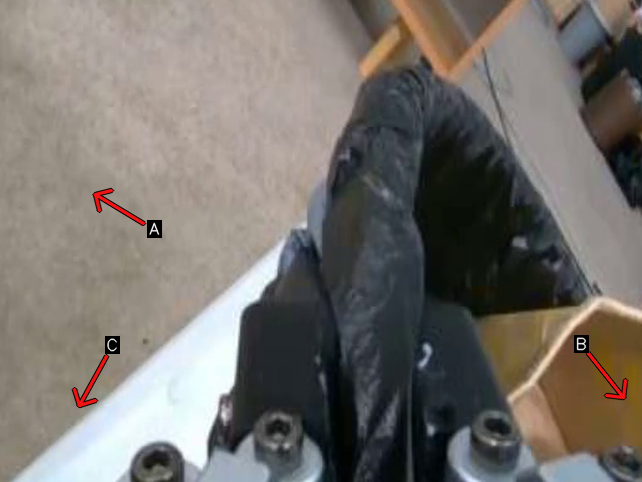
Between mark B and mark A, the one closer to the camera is mark B.
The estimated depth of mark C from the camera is 0.606 m.
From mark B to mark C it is 0.530 m.
